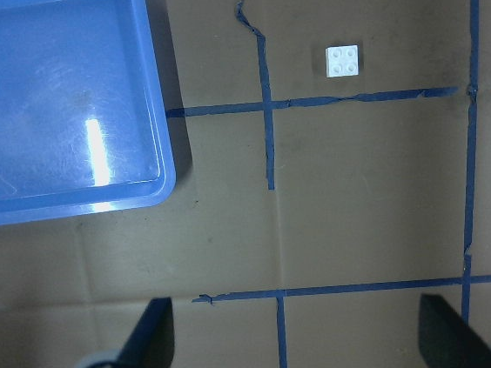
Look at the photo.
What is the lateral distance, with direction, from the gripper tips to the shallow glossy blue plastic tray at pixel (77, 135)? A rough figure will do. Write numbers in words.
twenty-three centimetres to the left

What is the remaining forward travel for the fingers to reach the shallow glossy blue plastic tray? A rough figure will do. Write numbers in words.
thirty-three centimetres

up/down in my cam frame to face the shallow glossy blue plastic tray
up

